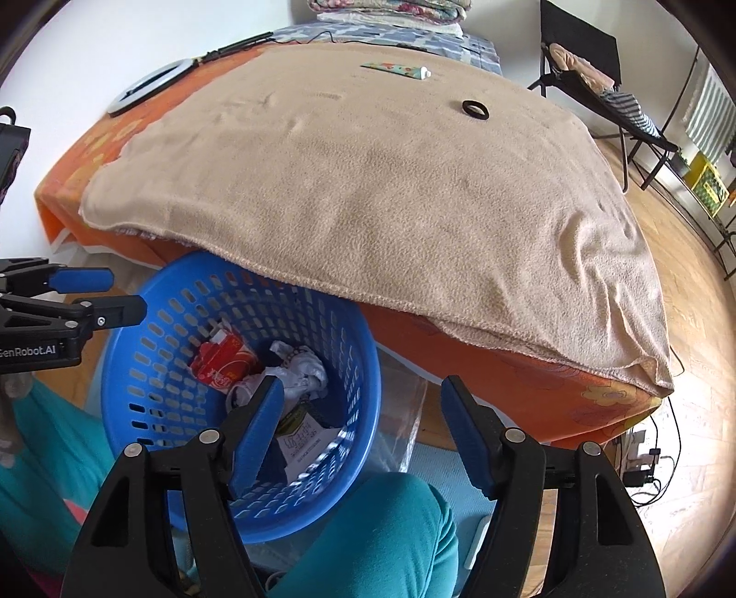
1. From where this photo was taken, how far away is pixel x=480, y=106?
10.0 inches
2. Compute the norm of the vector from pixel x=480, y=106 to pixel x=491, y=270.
9.6 inches
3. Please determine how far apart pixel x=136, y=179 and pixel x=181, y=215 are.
4.5 inches
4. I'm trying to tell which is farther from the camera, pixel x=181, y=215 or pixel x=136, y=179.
pixel x=136, y=179
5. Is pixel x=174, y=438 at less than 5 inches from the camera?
no
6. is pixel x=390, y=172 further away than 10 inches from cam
no
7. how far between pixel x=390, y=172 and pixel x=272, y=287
6.1 inches
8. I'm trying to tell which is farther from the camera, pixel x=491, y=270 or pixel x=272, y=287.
pixel x=272, y=287
